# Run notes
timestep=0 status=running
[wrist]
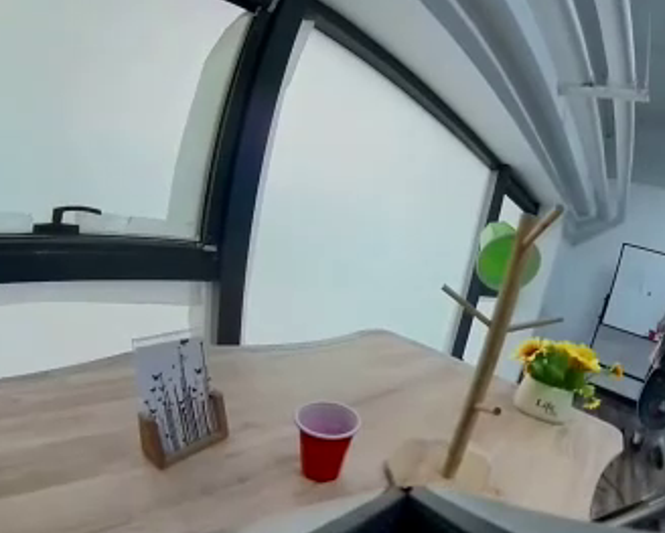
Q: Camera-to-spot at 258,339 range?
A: 1128 millimeters
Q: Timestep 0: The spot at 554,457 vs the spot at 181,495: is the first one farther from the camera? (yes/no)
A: yes
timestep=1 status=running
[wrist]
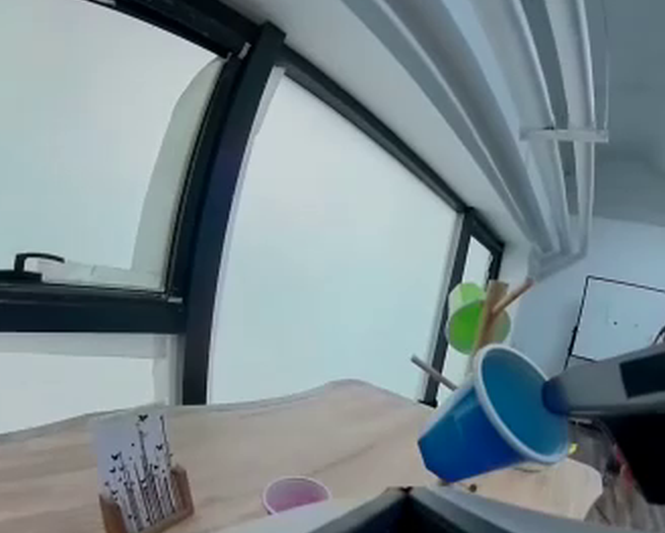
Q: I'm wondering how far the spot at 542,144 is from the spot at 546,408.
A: 1738 millimeters
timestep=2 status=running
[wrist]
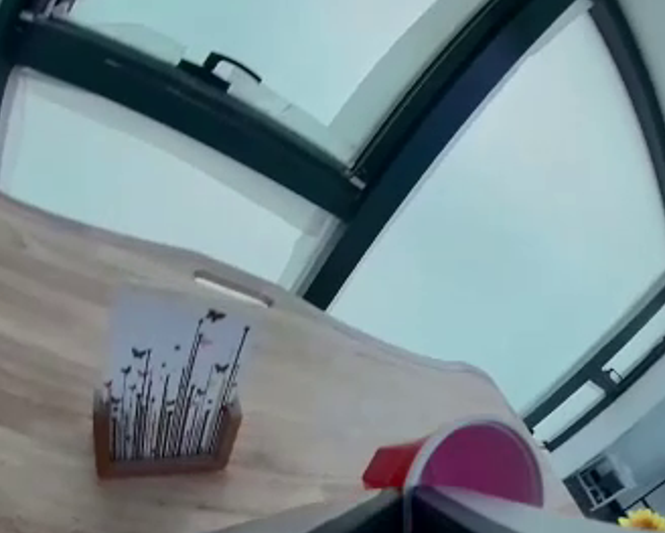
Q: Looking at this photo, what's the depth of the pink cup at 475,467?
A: 100 millimeters
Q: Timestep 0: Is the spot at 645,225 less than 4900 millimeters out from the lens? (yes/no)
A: yes
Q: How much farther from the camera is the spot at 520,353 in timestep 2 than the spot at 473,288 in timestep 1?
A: 894 millimeters
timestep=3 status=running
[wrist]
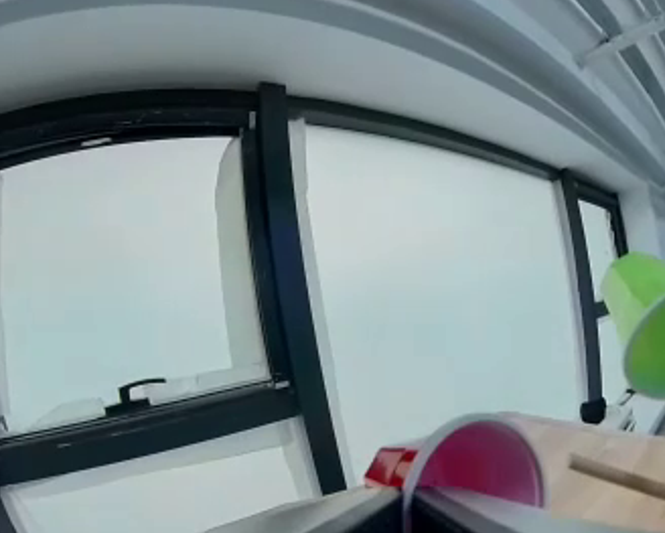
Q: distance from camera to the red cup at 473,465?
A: 106 millimeters
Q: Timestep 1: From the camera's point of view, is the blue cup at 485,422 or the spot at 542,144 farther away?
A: the spot at 542,144
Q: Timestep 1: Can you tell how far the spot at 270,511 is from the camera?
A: 248 millimeters
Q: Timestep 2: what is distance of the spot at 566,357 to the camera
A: 1344 millimeters
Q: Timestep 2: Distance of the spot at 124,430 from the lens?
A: 178 millimeters
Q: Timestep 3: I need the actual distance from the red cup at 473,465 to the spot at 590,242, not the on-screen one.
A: 2259 millimeters
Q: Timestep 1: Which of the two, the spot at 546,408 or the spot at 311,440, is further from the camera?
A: the spot at 311,440
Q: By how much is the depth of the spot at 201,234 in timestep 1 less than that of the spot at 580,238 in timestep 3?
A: 632 millimeters
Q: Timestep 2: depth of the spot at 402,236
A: 889 millimeters
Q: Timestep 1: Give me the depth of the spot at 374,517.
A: 72 millimeters
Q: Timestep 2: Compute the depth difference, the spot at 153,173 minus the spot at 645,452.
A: -848 millimeters
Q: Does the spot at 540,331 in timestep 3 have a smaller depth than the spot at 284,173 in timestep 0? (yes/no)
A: no
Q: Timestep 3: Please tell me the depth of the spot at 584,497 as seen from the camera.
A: 268 millimeters
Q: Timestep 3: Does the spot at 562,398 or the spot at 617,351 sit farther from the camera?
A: the spot at 617,351
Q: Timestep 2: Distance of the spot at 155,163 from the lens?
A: 679 millimeters
